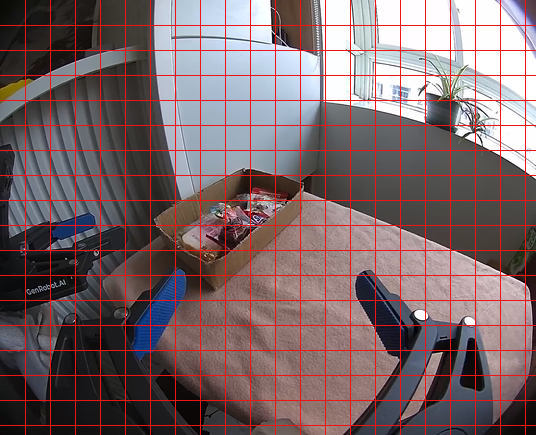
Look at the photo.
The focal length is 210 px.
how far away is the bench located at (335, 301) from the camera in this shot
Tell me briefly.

10.2 in.

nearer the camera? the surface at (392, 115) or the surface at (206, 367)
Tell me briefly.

The surface at (206, 367), it seems.

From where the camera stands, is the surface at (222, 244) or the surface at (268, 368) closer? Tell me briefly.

The nearer one is the surface at (268, 368).

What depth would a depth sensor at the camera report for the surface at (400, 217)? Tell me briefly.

29.8 in from the camera.

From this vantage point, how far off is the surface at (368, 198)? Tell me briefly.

Its depth is about 32.4 in.

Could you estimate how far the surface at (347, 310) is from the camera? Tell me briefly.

Estimated at 9.6 in.

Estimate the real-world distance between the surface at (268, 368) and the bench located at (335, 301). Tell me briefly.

Best guess: 5.2 in.

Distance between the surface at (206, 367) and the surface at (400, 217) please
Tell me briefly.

Straight line: 34.2 in.

